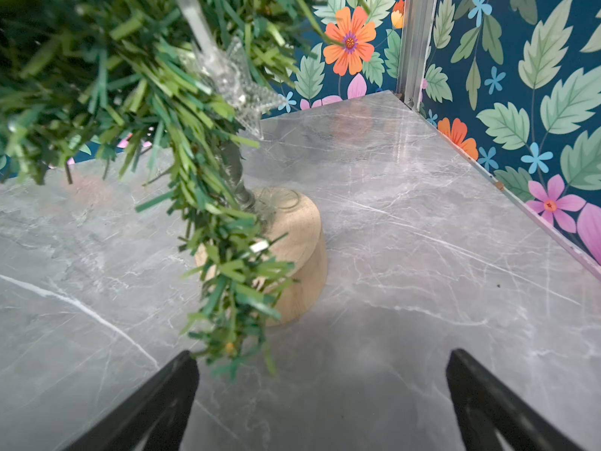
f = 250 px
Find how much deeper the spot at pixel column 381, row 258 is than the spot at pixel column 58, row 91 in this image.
0.142 m
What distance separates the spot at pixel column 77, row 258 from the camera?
0.282 m
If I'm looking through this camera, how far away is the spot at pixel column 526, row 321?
0.167 m
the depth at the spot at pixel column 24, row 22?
0.063 m
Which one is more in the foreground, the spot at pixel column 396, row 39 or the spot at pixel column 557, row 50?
the spot at pixel column 557, row 50
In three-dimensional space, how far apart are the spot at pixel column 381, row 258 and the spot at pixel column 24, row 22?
0.219 m
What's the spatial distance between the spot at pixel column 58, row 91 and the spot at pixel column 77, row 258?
0.271 m
